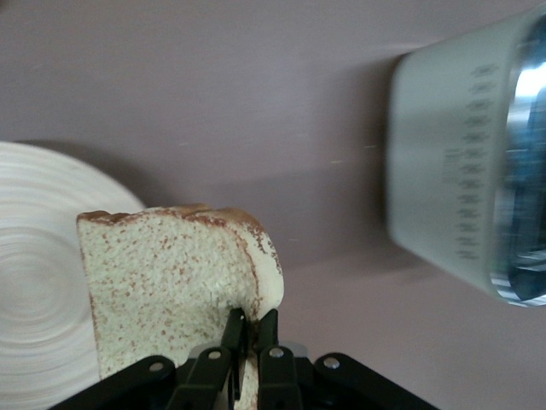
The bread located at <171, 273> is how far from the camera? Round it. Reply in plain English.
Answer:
About 7 inches.
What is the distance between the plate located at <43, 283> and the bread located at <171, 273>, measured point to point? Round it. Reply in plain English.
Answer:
Roughly 10 inches.
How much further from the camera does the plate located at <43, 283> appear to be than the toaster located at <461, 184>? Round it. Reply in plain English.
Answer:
About 2 inches.
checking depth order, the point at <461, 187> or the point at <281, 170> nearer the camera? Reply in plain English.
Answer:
It looks like the point at <461, 187> is nearer.
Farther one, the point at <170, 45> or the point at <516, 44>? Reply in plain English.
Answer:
The point at <170, 45> sits farther back.
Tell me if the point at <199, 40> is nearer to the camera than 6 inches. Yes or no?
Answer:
no
